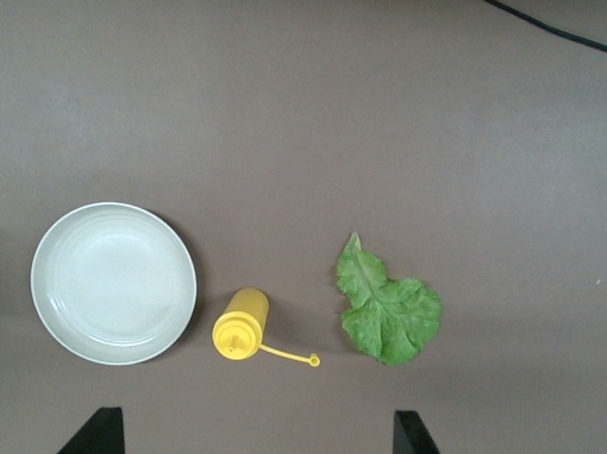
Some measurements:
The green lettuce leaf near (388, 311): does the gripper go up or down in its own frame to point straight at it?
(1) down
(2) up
(1) down
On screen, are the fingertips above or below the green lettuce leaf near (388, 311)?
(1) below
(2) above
(1) below
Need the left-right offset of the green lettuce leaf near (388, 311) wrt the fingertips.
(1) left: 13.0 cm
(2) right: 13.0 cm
(2) right: 13.0 cm
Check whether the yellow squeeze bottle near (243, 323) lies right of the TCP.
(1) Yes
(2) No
(2) No
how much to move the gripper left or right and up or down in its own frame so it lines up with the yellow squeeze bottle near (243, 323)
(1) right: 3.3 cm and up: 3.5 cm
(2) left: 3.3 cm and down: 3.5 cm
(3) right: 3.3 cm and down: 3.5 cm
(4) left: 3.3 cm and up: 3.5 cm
(2) left: 3.3 cm and down: 3.5 cm
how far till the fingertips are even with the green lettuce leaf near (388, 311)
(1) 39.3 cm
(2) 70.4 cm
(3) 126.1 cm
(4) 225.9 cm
(1) 39.3 cm
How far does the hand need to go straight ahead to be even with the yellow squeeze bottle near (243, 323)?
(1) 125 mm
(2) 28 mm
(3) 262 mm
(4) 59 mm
(3) 262 mm
